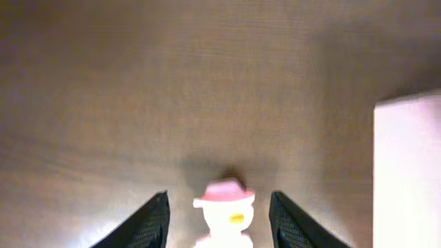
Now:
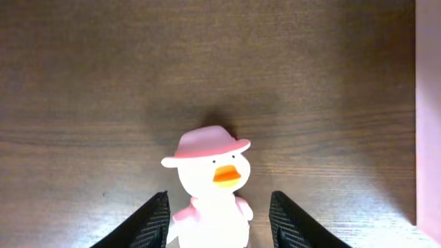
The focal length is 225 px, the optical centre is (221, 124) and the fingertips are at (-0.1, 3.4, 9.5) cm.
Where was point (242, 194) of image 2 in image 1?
[246, 230]
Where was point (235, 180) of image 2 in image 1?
[243, 221]
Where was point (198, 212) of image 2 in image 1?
[215, 240]
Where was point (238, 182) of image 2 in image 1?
[245, 223]
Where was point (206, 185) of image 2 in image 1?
[222, 222]
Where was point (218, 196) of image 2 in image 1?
[230, 230]
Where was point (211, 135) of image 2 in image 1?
[229, 187]
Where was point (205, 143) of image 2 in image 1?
[224, 192]
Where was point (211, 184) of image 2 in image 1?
[225, 222]
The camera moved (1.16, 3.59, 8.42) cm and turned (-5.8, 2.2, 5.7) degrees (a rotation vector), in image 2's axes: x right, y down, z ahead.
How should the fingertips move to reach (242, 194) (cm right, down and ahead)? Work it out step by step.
Same point in image 1: (246, 230)
Lens distortion: small
Corrected for the turn = (246, 230) rotated by (5.8, -2.2, -5.7) degrees = (245, 201)
Disparity in y = 201 - 194 = 7 px, too small to triangulate
Depth by eye ≈ 19.7 cm
Right of the camera = (x - centre x) × depth / focal length = (242 - 221) × 19.7 / 225 = 1.8 cm
Down from the camera = (y - centre y) × depth / focal length = (194 - 124) × 19.7 / 225 = 6.1 cm
Offset = (right, down, depth) - fingertips = (1.8, 6.1, 19.7) - (-0.1, 3.4, 9.5) = (1.9, 2.7, 10.2) cm
Between the fingers? no
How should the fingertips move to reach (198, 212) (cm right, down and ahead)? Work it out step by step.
Same point in image 1: (215, 240)
Lens distortion: small
Corrected for the turn = (215, 240) rotated by (5.8, -2.2, -5.7) degrees = (217, 213)
Disparity in x = 217 - 198 = 19 px
Pixels from centre = 217 - 221 = -4 px
Depth = (focal length × move right - pixels from centre × move ahead) / disparity = (225 × 1.16 - (-4) × 8.42) / 19 = (261 - (-33.68)) / 19 = 294.68 / 19 = 15.5 cm
Right of the camera = (x - centre x) × depth / focal length = (198 - 221) × 15.5 / 225 = -1.6 cm
Down from the camera = (y - centre y) × depth / focal length = (212 - 124) × 15.5 / 225 = 6.1 cm
Offset = (right, down, depth) - fingertips = (-1.6, 6.1, 15.5) - (-0.1, 3.4, 9.5) = (-1.5, 2.7, 6.0) cm
Between the fingers? no
